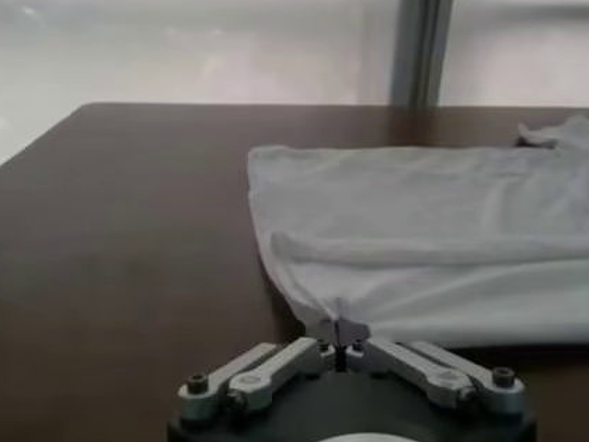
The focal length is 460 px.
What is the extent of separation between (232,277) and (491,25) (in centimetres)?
79.6

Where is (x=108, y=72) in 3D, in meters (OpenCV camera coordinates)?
(-0.328, -0.263, 0.833)

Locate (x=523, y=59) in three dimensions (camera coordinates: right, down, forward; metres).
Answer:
(0.454, -0.318, 0.883)

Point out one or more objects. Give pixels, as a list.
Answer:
- T-shirt (527, 236)

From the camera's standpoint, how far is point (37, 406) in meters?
0.213

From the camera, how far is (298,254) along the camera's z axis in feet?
1.019

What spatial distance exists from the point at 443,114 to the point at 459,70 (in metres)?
0.292

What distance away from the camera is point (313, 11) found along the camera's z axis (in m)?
0.813

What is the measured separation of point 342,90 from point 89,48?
45.5 centimetres

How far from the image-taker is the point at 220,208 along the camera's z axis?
1.307 ft

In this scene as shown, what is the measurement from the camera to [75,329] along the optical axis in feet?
0.863

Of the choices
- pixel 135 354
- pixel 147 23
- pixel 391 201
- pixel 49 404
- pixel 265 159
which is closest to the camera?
pixel 49 404

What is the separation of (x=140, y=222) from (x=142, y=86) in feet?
1.814

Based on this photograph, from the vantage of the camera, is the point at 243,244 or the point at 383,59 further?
the point at 383,59

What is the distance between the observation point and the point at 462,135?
575 millimetres

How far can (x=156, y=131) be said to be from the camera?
1.889ft

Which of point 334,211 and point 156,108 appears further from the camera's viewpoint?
point 156,108

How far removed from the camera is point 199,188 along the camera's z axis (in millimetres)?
433
